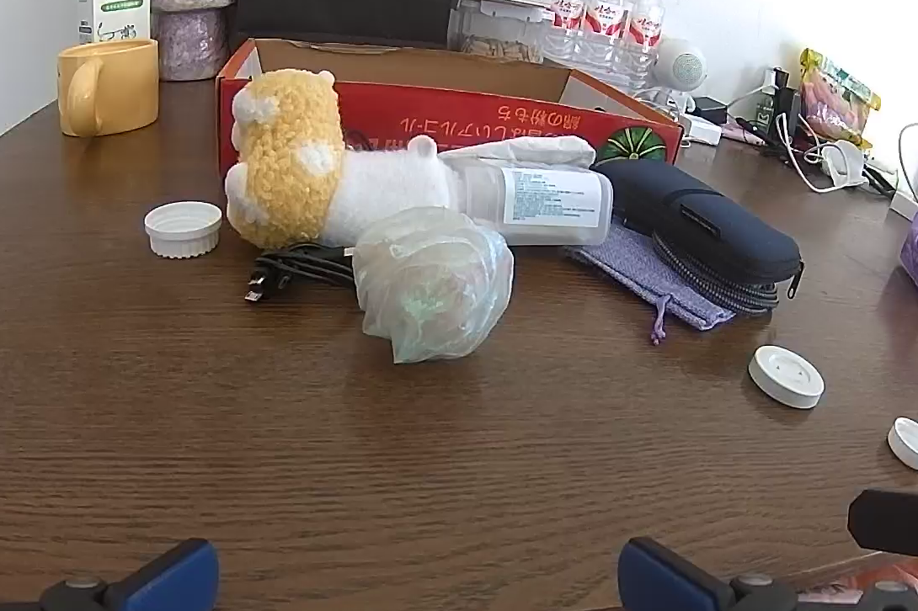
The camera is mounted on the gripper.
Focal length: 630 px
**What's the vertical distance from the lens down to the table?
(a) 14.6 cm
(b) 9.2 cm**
(a) 14.6 cm

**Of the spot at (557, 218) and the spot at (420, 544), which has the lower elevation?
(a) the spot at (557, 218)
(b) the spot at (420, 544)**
(b) the spot at (420, 544)

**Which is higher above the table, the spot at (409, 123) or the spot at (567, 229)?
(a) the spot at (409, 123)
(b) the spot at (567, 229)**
(a) the spot at (409, 123)

